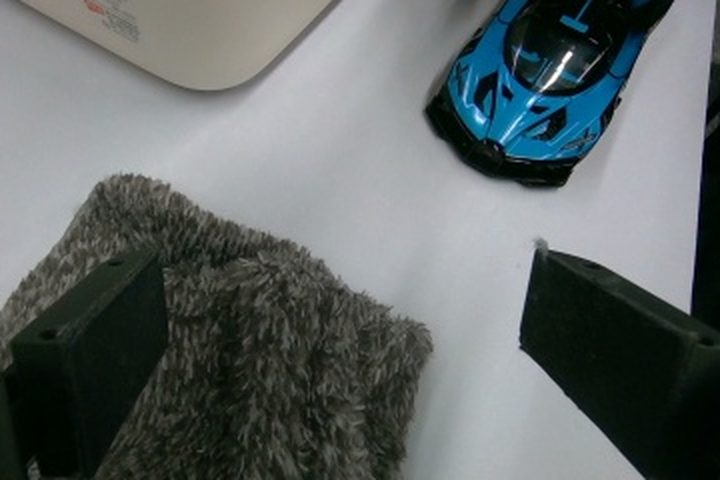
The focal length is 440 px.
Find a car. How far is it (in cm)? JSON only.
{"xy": [523, 105], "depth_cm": 17.9}
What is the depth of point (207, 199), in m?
0.176
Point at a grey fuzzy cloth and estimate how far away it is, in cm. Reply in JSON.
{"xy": [279, 397], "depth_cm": 10.1}
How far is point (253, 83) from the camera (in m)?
0.203
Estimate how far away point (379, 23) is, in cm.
22.4
